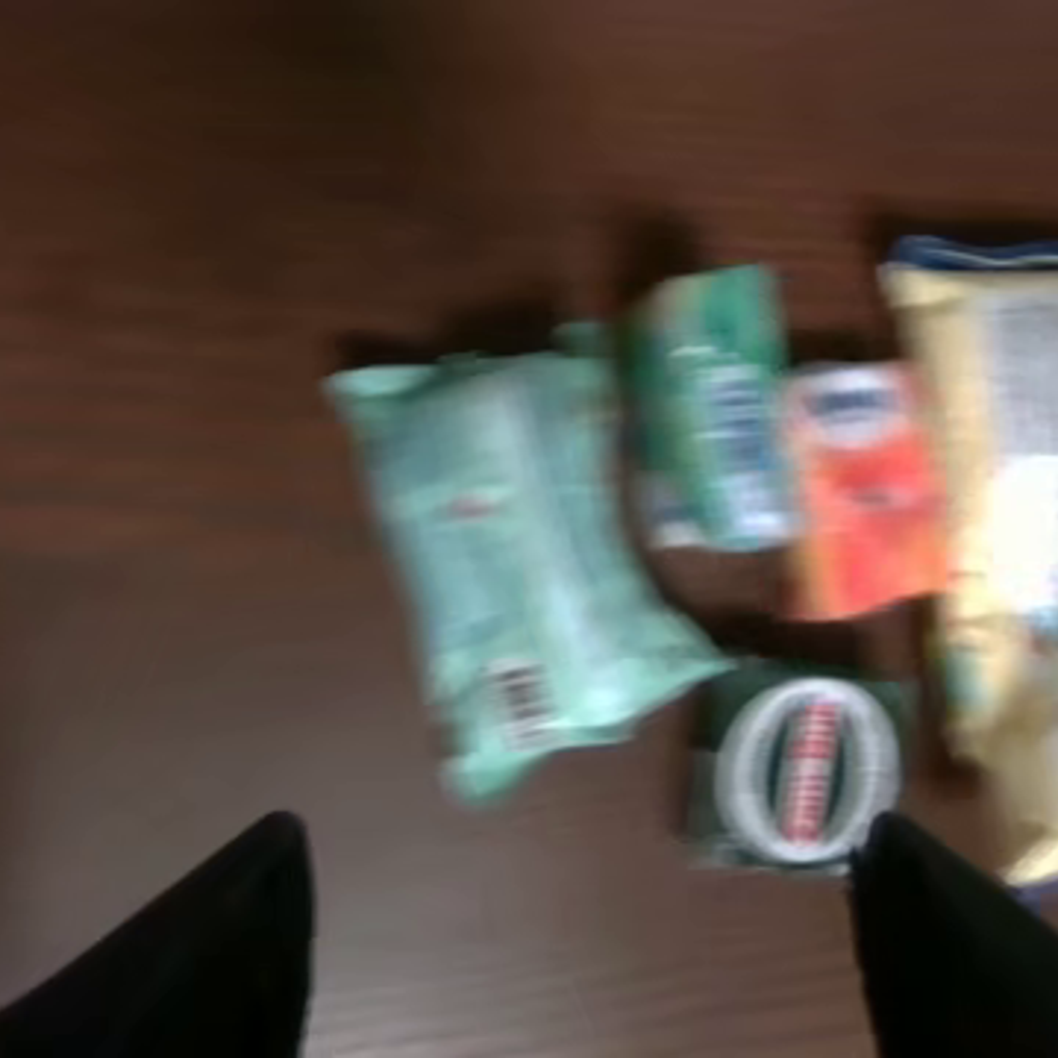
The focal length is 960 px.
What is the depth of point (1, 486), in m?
0.241
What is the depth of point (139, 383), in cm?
25.1
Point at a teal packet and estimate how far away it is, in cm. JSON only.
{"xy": [703, 327], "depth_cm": 24.6}
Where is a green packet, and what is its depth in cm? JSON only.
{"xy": [559, 648], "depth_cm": 25.4}
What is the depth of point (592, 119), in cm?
29.0
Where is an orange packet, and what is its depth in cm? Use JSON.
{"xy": [868, 548], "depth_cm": 28.6}
